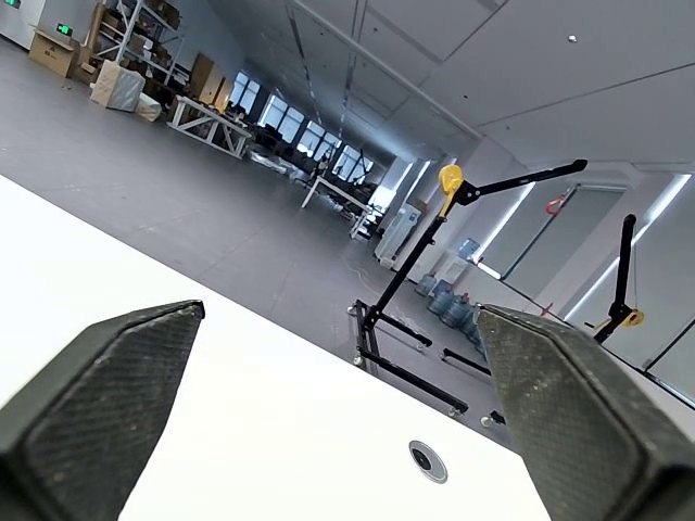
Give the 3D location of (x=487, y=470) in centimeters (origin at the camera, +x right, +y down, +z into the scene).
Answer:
(20.4, 27.1, 48.2)

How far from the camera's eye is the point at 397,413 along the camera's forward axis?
48.3 centimetres

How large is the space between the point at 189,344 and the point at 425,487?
0.381m

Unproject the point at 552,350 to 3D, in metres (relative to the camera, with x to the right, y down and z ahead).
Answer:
(0.041, 0.013, 0.067)

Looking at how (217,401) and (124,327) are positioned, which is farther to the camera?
(217,401)

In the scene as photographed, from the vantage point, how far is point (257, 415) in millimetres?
333

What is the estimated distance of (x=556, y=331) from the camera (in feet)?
0.230

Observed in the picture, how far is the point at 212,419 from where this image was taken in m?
0.299

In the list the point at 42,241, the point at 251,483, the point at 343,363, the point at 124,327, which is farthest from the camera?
the point at 343,363

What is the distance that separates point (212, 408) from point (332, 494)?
0.447 feet

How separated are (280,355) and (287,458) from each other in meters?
0.155

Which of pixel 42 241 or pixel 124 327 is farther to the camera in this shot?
pixel 42 241

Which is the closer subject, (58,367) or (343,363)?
(58,367)

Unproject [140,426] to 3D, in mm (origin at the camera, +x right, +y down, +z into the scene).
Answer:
(-43, 30, 69)

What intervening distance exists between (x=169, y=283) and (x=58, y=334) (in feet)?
0.535

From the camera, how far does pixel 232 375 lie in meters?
0.362

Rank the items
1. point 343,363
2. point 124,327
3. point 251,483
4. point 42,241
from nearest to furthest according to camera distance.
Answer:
point 124,327 < point 251,483 < point 42,241 < point 343,363

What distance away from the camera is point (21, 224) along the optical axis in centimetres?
37.7

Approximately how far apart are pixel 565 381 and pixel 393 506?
0.336 meters

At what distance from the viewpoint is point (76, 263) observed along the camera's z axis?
376 mm

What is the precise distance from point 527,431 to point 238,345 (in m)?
0.385

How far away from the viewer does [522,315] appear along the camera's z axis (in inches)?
3.25

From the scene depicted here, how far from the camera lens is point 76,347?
0.061 meters
